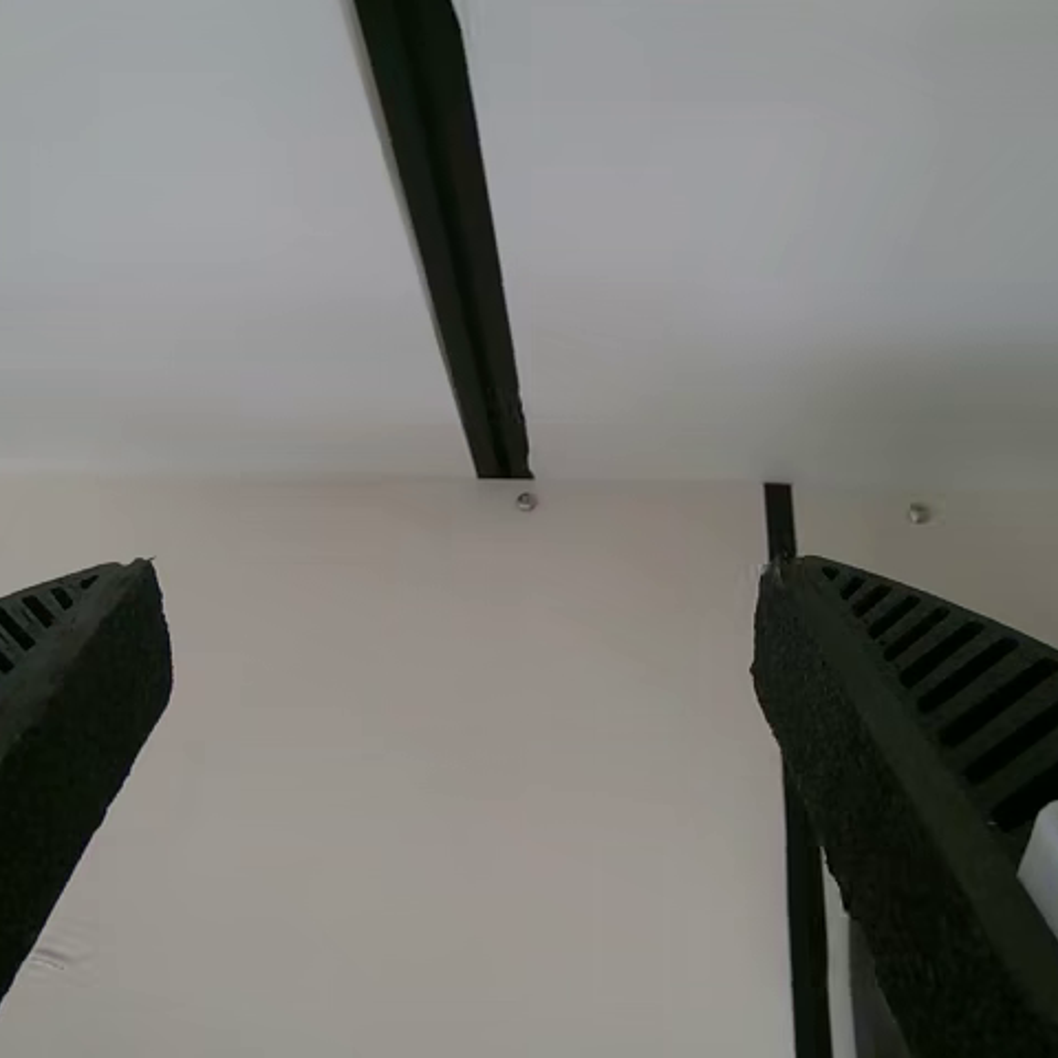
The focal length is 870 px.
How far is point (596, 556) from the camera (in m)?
0.57
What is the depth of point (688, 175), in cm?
37.7
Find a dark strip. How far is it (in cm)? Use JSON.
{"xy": [413, 38], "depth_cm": 33.0}
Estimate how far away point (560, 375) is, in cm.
50.4
